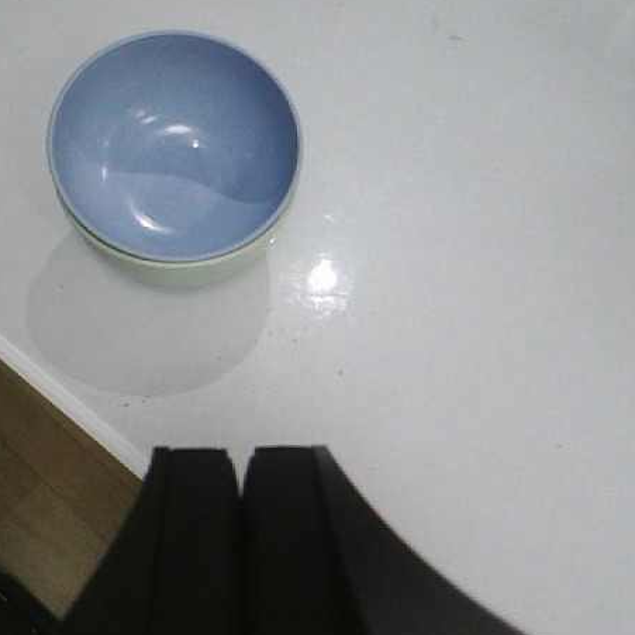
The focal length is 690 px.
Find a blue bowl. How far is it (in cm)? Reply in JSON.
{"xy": [173, 145], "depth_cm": 42.6}
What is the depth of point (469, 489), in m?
0.358
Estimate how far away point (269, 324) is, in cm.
40.1
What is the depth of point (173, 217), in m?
0.418
